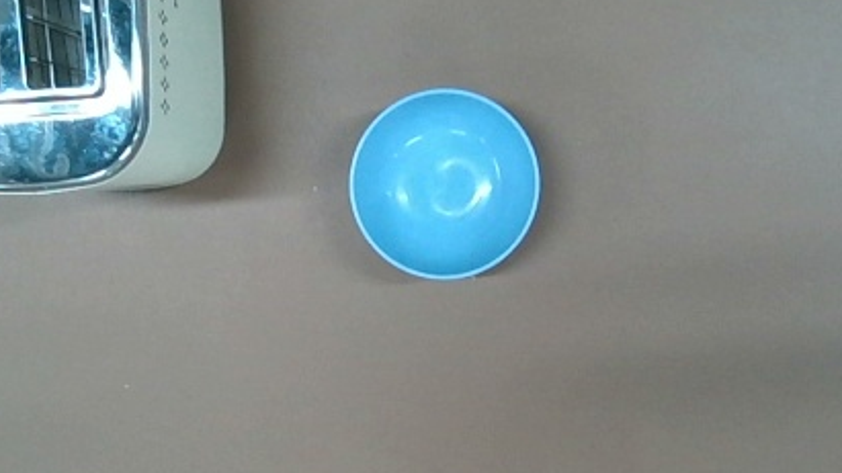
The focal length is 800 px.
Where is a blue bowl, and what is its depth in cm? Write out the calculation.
Position in the image: (445, 164)
Edge pixels: (445, 89), (445, 279)
Size in pixels = 279 − 89 = 190 px
Real size ≈ 13.8 cm
Depth = focal length × real size ÷ size in pixels = 800 × 13.8 ÷ 190 = 58.1 cm
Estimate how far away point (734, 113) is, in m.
0.592
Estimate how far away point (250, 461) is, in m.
0.652
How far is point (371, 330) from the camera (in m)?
0.633
